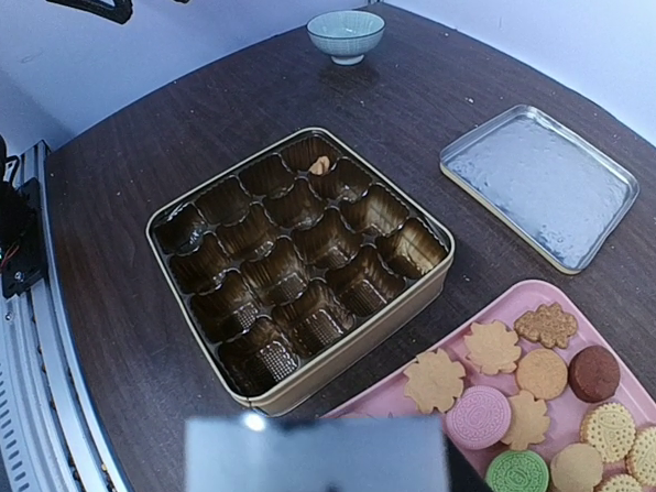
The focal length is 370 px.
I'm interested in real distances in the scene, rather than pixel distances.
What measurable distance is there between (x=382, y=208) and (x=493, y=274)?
0.110 meters

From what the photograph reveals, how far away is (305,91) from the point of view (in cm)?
46.7

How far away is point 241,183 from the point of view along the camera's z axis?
1.014 feet

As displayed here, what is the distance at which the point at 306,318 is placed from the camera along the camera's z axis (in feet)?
0.874

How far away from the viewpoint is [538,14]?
17.20 inches

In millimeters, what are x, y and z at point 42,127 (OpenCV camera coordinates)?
(-484, -196, 481)

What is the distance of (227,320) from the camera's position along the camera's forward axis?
10.28 inches

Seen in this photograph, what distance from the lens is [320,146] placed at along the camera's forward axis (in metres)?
0.331

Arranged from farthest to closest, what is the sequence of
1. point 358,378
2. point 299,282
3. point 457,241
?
point 457,241, point 299,282, point 358,378

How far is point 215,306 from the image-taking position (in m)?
0.258

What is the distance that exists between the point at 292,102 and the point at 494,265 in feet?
1.040

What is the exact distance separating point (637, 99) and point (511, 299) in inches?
15.91

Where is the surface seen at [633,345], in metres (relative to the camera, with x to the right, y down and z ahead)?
(0.260, 0.087, 0.237)

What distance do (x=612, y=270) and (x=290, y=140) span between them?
1.072 ft

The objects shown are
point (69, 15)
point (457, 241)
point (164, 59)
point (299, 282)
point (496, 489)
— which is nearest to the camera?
point (496, 489)

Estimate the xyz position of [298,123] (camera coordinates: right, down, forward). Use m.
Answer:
(-0.035, -0.145, 0.427)

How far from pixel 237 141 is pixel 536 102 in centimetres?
39.6

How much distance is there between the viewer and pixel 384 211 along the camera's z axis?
0.957 ft

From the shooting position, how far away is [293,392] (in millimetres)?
224

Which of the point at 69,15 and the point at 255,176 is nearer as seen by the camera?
the point at 255,176

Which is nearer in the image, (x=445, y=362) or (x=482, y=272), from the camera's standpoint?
(x=445, y=362)

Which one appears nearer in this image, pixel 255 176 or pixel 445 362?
pixel 445 362

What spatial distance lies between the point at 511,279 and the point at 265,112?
13.53 inches
